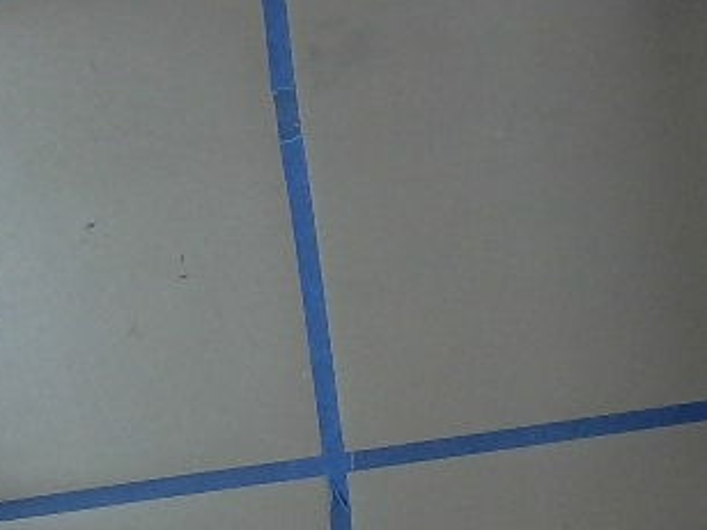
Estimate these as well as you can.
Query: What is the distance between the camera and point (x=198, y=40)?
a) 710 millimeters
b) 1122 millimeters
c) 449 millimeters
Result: c) 449 millimeters
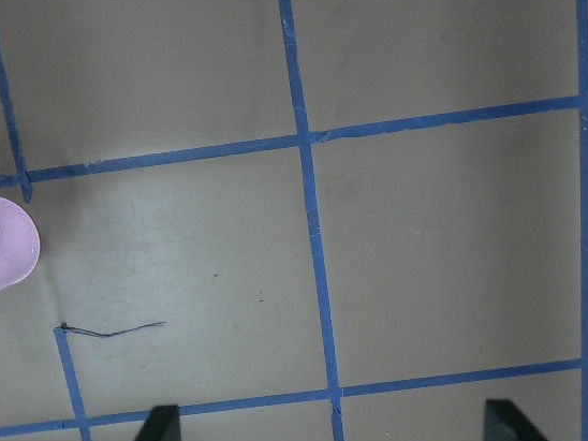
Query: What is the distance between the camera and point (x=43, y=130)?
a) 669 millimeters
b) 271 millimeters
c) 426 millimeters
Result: c) 426 millimeters
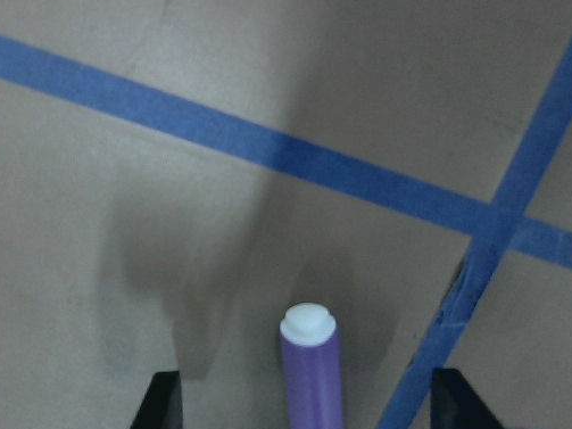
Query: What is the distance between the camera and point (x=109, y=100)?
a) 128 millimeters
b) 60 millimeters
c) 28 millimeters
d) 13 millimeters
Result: a) 128 millimeters
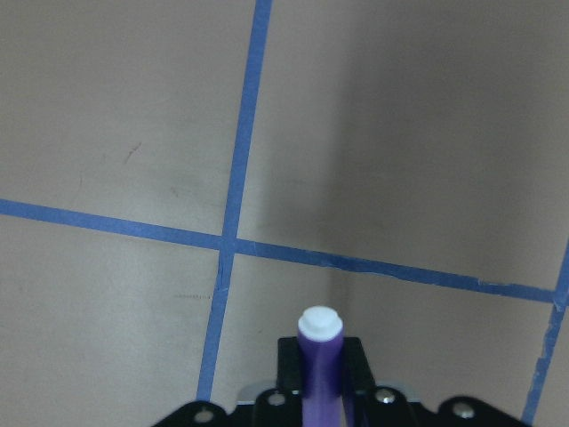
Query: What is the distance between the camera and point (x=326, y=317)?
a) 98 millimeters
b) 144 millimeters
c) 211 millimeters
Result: b) 144 millimeters
